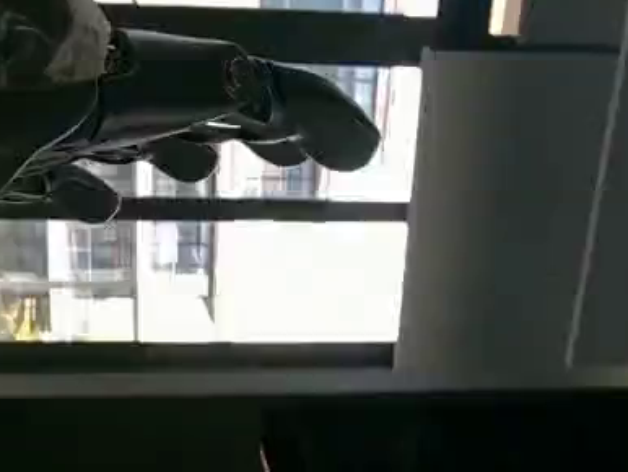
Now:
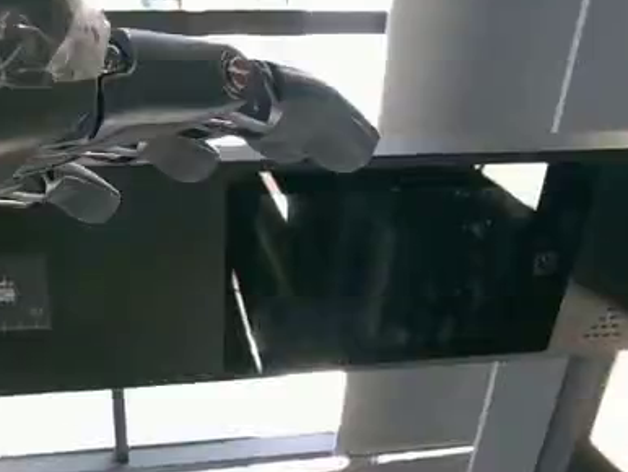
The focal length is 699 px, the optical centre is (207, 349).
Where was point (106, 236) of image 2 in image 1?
[142, 462]
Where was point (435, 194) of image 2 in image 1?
[458, 432]
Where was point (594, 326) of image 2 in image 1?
out of view
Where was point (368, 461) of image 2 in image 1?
out of view
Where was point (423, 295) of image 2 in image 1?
out of view
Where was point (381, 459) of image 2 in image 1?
out of view
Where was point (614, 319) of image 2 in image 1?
out of view
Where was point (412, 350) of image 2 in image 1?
out of view
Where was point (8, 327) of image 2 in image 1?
out of view
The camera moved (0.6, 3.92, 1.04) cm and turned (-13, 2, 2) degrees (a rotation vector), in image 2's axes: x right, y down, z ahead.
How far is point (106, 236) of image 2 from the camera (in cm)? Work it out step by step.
In image 1: (142, 462)
Lens distortion: small
Corrected for the turn = (142, 462) rotated by (13, -2, -2) degrees = (119, 305)
Shift in y = 305 − 236 = 69 px
Pixels from centre = 305 − 349 = -44 px
Depth = (focal length × move down − pixels from centre × move ahead) ÷ shift = (699 × 3.92 − (-44) × 1.04) ÷ 69 = (2740.08 − (-45.76)) ÷ 69 = 2785.84 ÷ 69 = 40.4 cm
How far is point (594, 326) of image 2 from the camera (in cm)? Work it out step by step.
In image 1: out of view, so can't triangulate
Estimated depth ≈ 47.6 cm
